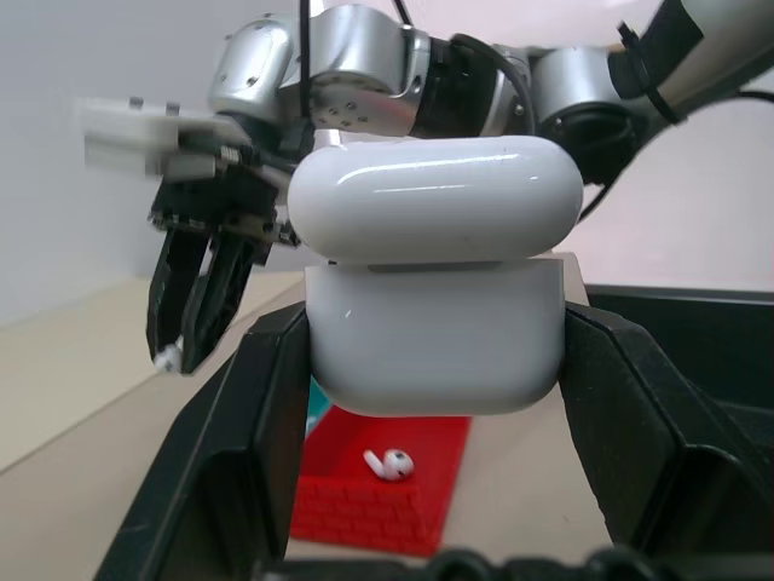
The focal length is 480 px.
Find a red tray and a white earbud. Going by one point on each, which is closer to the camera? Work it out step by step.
Red tray: pixel (345, 507), depth ≈ 20.6 cm
White earbud: pixel (396, 466), depth ≈ 24.8 cm
Depths: 20.6 < 24.8
Closer: red tray
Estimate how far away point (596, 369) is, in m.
0.08
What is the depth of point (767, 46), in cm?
22.5
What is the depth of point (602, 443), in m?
0.07
